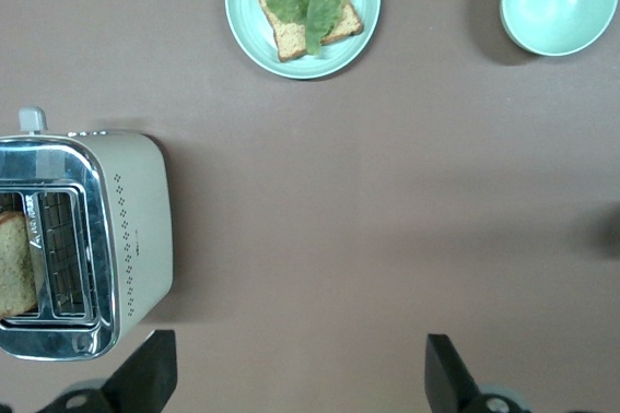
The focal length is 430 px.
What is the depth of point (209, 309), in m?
0.646
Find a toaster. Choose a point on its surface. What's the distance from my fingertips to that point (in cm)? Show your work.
Where the fingertips would meet: at (301, 357), depth ≈ 16.4 cm
Toaster: at (90, 191), depth ≈ 43.6 cm
Forward = object depth − fingertip depth = 43.6 − 16.4 = 27.2 cm
Right of the fingertips ≈ -23.6 cm
Down from the fingertips ≈ -6.8 cm
Straight-line distance = √(forward² + right² + down²) = √(27.2² + (-23.6)² + (-6.8)²) = 36.6 cm
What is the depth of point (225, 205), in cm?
61.6
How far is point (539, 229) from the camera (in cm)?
60.5
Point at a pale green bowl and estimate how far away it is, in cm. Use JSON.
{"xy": [559, 0], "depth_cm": 54.0}
